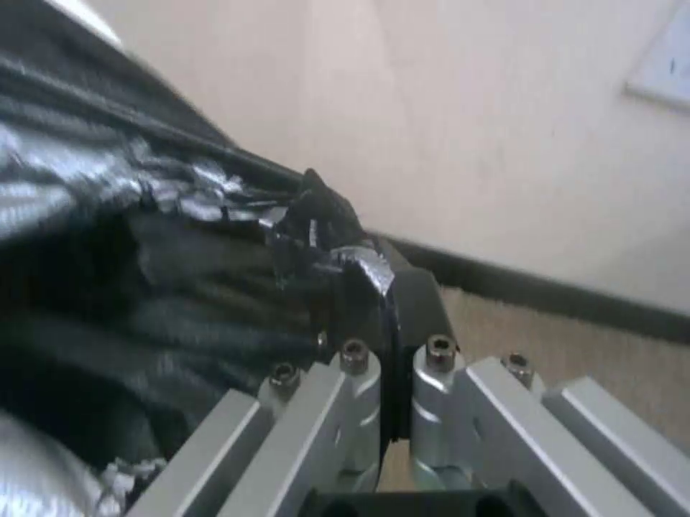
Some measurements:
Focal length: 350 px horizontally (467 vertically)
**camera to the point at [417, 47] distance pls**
Seen from the camera, the point at [417, 47] lies at a depth of 15 inches.

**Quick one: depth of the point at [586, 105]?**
Seen from the camera, the point at [586, 105] lies at a depth of 16 inches.

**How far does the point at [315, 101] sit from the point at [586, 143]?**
The point at [586, 143] and the point at [315, 101] sit about 13 inches from each other.

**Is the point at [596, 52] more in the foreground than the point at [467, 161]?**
Yes

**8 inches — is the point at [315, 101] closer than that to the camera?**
No

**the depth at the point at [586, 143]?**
Along the camera's viewing axis, the point at [586, 143] is 17 inches out.

